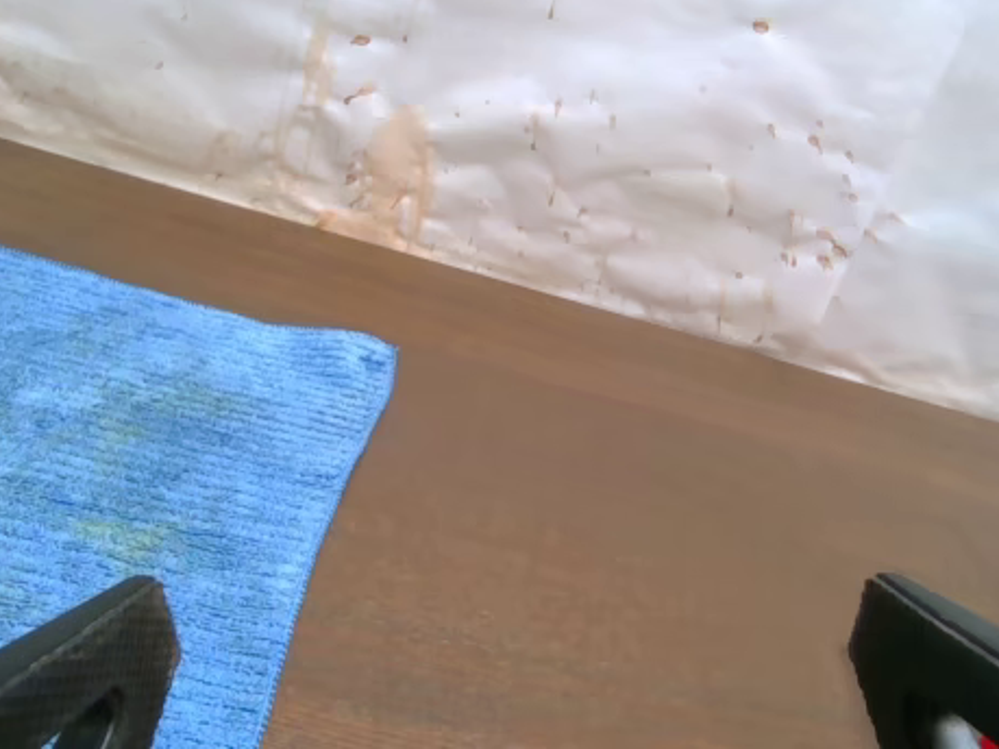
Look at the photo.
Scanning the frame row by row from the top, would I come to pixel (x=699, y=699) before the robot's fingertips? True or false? false
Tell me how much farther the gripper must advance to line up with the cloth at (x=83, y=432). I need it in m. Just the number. 0.197
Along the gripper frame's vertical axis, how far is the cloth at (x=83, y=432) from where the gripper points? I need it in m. down 0.105
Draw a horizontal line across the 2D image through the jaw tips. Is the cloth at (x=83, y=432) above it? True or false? true
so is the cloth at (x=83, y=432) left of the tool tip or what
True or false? true
